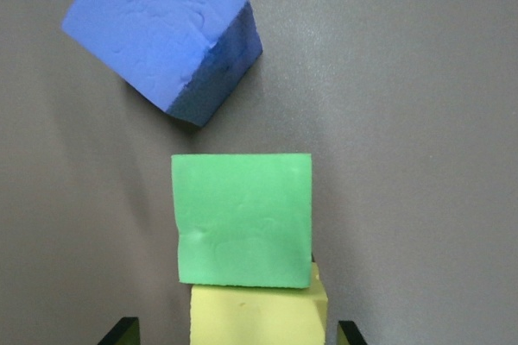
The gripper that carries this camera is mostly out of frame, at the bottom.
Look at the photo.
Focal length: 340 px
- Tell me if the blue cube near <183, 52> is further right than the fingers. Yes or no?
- No
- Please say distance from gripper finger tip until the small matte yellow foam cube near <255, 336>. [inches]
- 0.5 inches
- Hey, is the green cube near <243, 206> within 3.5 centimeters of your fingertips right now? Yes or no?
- No
